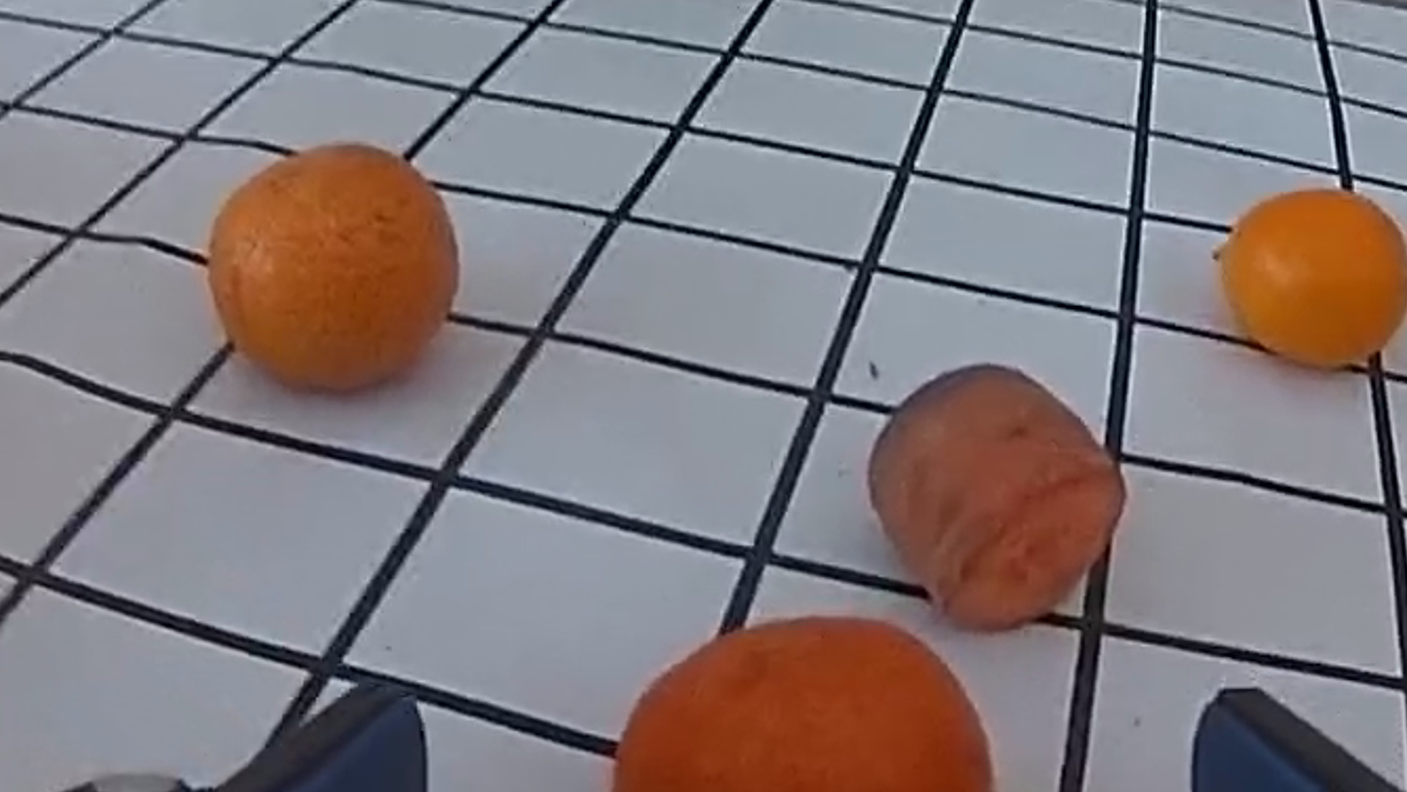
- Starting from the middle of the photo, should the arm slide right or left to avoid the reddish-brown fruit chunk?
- left
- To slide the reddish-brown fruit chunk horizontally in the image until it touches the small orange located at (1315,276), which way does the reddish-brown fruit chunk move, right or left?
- right
